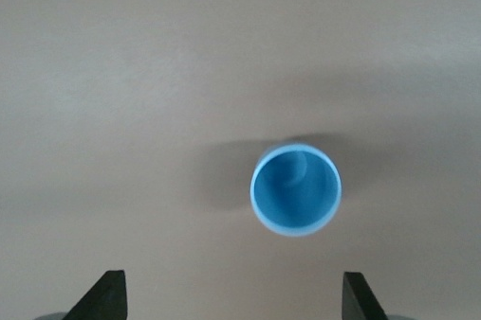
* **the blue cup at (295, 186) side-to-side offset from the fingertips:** 5 cm right.
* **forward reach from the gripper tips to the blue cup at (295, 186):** 25 cm.
